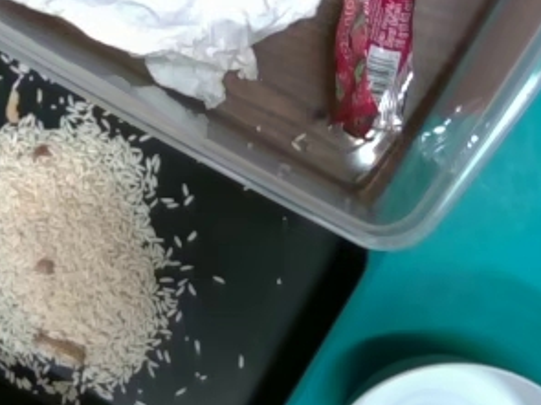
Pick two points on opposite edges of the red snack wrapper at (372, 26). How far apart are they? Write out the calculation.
Real size ≈ 3.0 cm
Endpoints: (339, 23), (412, 30)
Size in the image = √((412 - 339)² + (30 - 23)²) = 73 px
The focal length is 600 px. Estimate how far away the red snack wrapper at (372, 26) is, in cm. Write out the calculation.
Distance = focal length × real size / size in the image = 600 × 3.0 / 73 = 24.7 cm
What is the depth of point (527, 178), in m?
0.283
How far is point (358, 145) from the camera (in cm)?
28.8
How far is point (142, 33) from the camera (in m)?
0.256
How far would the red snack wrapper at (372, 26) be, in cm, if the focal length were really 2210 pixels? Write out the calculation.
Distance = focal length × real size / size in the image = 2210 × 3.0 / 73 = 90.8 cm
